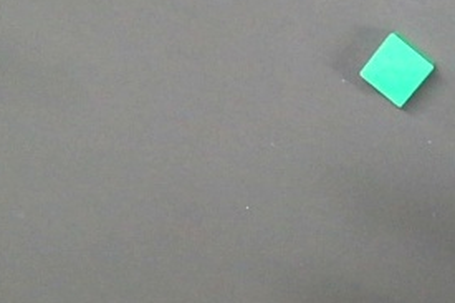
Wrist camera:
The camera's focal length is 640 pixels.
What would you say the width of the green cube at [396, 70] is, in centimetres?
3.8 centimetres
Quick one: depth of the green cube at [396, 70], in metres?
0.447 metres
